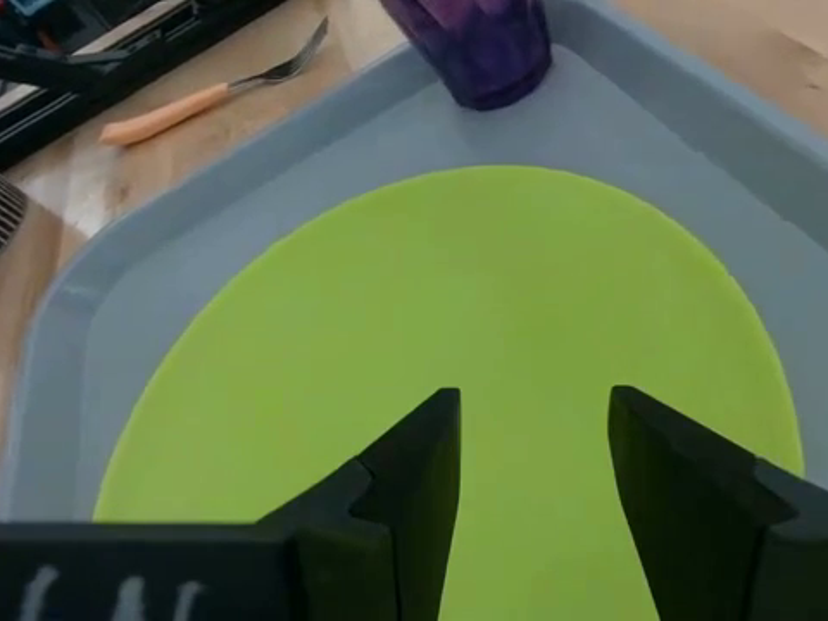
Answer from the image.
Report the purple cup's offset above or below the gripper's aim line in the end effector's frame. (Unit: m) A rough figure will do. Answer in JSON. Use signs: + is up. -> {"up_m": 0.09}
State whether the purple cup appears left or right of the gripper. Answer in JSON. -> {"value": "left"}
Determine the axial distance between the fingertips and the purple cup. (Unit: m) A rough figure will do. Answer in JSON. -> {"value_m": 0.19}
